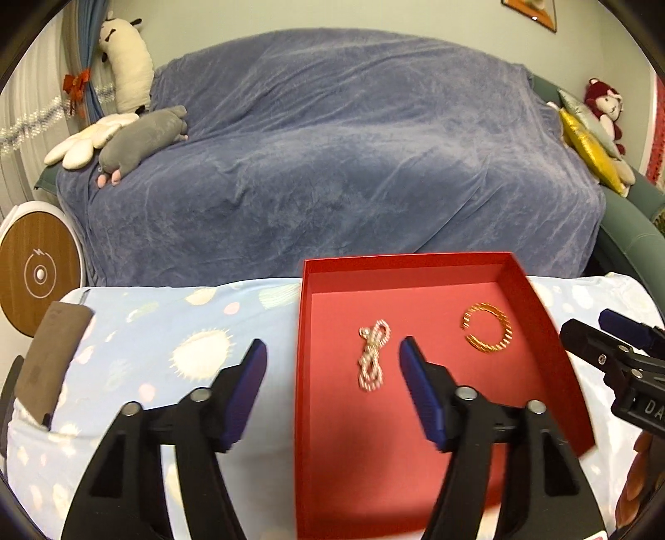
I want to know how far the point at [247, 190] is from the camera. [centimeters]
About 62.6cm from the camera.
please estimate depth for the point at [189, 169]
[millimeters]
It's roughly 621mm from the lens.
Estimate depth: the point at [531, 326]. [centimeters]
21.1cm or so.
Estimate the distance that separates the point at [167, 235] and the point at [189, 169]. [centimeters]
They're about 21.7cm apart.
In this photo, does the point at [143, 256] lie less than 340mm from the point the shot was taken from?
No.
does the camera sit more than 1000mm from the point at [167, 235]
No.
